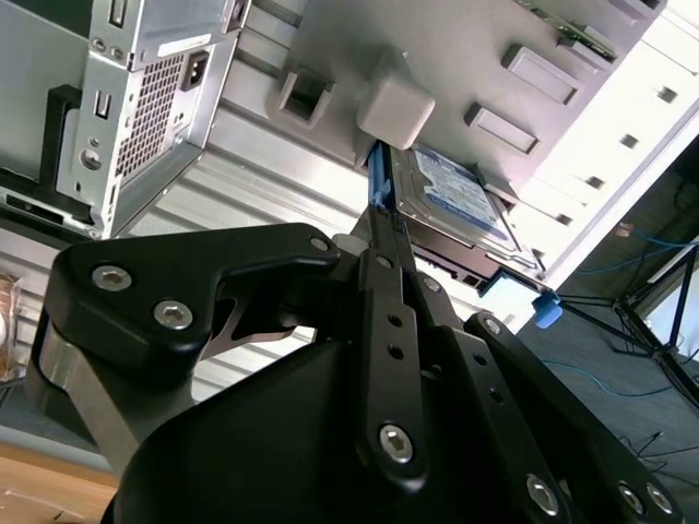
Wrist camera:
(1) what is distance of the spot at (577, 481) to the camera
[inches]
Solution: The camera is 3.3in from the spot at (577, 481).
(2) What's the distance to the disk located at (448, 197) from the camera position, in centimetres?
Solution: About 26.7cm.
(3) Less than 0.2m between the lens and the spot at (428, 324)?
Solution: Yep.
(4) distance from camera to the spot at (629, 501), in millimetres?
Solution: The camera is 76mm from the spot at (629, 501).
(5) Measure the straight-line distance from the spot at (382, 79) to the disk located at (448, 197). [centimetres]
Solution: approx 9.6cm
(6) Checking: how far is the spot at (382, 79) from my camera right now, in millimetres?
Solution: It's 194mm away.
